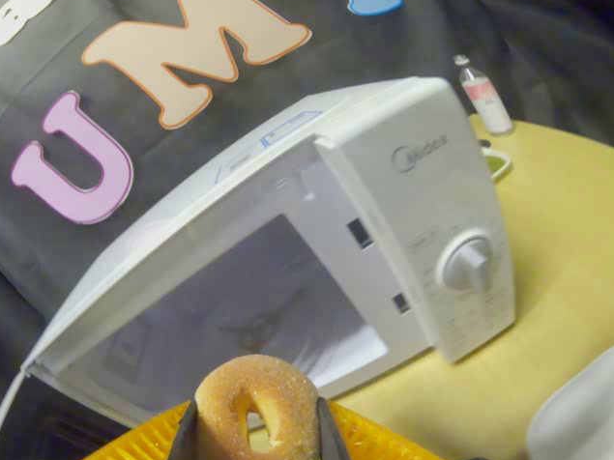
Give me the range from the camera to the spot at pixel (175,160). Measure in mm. 549
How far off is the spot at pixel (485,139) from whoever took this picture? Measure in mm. 542
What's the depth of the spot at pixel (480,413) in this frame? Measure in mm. 191
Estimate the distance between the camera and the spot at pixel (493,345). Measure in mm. 242
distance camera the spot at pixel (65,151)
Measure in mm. 480
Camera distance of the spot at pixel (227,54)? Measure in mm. 479
